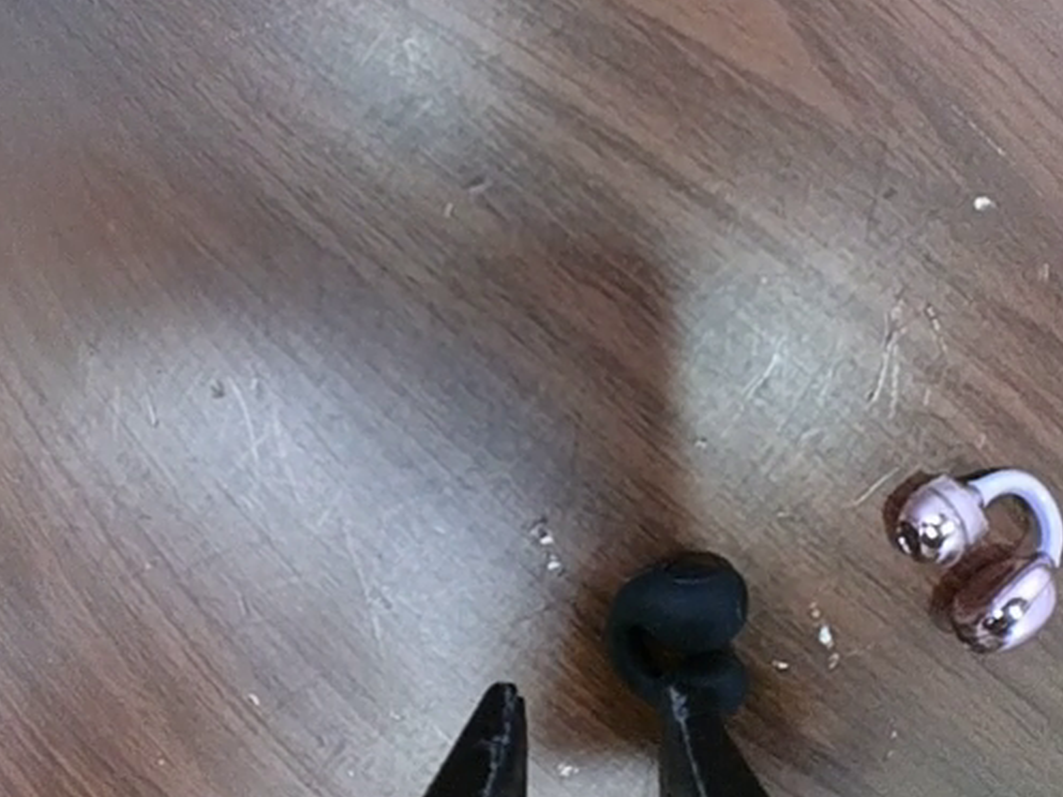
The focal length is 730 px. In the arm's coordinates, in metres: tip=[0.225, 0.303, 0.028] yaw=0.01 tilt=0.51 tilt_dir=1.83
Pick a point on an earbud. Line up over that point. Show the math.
Earbud: pixel (1006, 603)
Spot straight below the gripper: (607, 675)
Error right in the image: about 0.061 m
Error up in the image: about 0.012 m
Image right, in the arm's axes = (cos(yaw), sin(yaw)) = (cos(0.01), sin(0.01)) = (1.000, 0.010)
Image up, in the arm's axes = (-sin(yaw), cos(yaw)) = (-0.010, 1.000)
Move = error right * image right + error up * image up = 0.061 * (1.000, 0.010) + 0.012 * (-0.010, 1.000) = (0.061, 0.013) m
Goal = tip + move = (0.225, 0.303) + (0.061, 0.013) = (0.286, 0.316) m
Distance to move = sqrt(0.061^2 + 0.013^2) = 0.062 m
Already lined up (within 0.02 m)? 0.062 >= 0.02, so no
